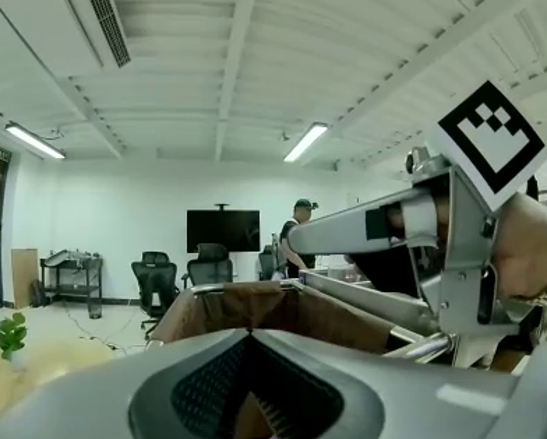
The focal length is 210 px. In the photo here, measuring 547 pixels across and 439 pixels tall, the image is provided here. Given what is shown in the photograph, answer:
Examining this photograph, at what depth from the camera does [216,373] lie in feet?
0.246

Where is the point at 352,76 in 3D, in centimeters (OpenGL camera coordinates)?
(99.0, 170.8, -222.4)

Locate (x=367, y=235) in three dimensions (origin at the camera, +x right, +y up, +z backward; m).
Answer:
(0.070, -0.012, -0.153)

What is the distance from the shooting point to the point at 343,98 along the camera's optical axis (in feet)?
8.609

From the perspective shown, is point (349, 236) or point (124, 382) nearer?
point (124, 382)

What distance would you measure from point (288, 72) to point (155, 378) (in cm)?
276.9

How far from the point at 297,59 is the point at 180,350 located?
104.60 inches

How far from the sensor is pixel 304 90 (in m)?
2.472

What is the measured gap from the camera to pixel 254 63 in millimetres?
2023

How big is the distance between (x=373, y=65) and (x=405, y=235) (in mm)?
2800

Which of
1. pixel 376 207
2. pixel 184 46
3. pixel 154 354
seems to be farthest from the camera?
pixel 184 46

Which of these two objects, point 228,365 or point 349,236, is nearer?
point 228,365

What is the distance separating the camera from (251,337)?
3.72 inches

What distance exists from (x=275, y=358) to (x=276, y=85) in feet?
9.460

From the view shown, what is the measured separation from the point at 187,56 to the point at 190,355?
8.697ft

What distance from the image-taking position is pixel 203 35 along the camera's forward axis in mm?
1603

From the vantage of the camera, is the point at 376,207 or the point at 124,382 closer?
the point at 124,382

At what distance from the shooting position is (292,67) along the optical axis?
2.112m

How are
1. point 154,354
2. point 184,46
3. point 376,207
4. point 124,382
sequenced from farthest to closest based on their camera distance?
point 184,46 → point 376,207 → point 154,354 → point 124,382

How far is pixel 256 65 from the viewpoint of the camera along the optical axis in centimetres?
204.1

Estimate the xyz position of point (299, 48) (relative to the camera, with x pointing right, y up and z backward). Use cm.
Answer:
(31.6, 177.2, -185.4)

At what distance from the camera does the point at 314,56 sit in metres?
1.957

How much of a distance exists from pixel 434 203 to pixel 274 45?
7.984 feet
